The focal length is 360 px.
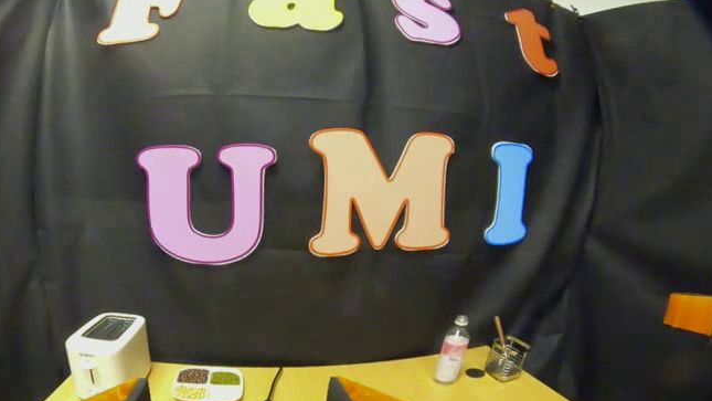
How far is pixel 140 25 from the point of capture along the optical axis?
2.078 feet

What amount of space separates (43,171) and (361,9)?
2.939 feet

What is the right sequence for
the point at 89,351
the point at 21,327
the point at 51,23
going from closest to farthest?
the point at 89,351, the point at 21,327, the point at 51,23

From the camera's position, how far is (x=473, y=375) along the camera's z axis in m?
0.712

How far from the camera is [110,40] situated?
0.615 m

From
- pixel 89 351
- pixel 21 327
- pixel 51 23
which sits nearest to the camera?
pixel 89 351

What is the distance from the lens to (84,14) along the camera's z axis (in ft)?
1.932

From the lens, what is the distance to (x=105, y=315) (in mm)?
570

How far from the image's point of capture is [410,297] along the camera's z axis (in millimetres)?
813

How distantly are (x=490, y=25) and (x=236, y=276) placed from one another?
1032 mm

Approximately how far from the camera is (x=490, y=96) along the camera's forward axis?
0.853 m

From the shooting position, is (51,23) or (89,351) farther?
(51,23)

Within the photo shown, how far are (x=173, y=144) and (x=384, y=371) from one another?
0.760 meters

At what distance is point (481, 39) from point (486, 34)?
0.032 metres

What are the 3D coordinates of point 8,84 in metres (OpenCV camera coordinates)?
(-0.745, -0.343, 0.465)

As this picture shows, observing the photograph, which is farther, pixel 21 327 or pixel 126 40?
pixel 126 40

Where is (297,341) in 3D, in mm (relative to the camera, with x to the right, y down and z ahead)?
(-118, 365, 739)

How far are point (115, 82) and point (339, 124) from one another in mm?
523

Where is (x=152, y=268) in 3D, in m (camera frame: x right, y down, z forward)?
(-0.430, 0.167, 0.650)

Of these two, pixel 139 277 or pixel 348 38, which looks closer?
pixel 139 277

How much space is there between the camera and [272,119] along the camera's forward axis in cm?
70.9

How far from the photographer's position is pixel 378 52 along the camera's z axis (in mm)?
778

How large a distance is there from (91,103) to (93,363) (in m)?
0.645
